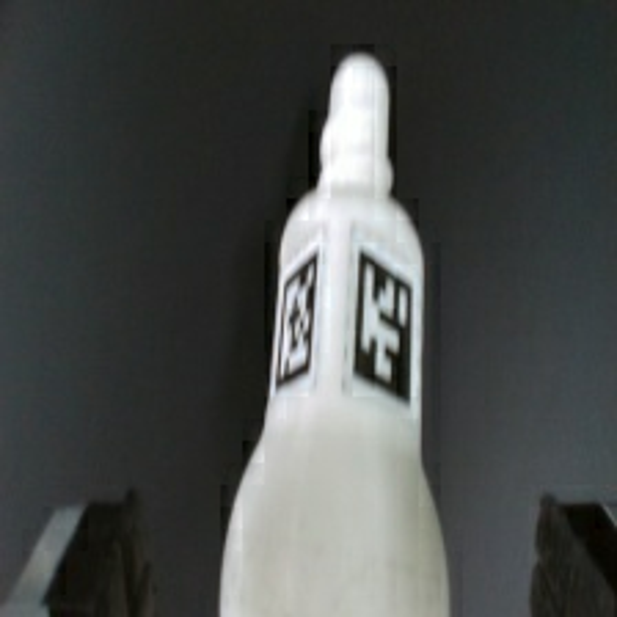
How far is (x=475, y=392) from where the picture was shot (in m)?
0.159

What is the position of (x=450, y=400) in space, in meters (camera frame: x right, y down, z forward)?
(0.050, 0.020, 0.158)

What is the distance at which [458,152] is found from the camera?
6.68 inches

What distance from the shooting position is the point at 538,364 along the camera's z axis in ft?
0.531

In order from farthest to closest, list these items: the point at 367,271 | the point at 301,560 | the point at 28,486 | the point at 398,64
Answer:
the point at 398,64 → the point at 28,486 → the point at 367,271 → the point at 301,560

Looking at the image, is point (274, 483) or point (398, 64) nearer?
point (274, 483)

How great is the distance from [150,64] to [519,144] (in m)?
0.144

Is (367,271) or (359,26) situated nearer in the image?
(367,271)

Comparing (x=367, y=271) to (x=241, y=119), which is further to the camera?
(x=241, y=119)

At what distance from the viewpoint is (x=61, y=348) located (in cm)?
15.3

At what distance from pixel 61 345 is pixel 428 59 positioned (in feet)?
0.489

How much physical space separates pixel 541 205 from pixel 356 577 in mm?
123

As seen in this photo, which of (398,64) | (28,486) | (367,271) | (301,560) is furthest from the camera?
(398,64)

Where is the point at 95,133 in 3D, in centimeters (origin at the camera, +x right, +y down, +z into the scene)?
(-8.1, -3.6, 16.2)

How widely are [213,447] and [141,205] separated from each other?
0.057m

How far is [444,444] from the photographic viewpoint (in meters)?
0.156

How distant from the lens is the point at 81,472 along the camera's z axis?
5.84 inches

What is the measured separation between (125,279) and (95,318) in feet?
0.041

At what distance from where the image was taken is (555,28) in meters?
0.178

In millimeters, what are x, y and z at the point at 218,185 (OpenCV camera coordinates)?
(-35, -25, 163)

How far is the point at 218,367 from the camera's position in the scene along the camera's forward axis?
155 millimetres

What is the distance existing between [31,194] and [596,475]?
0.213m

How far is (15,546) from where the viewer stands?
0.144 metres
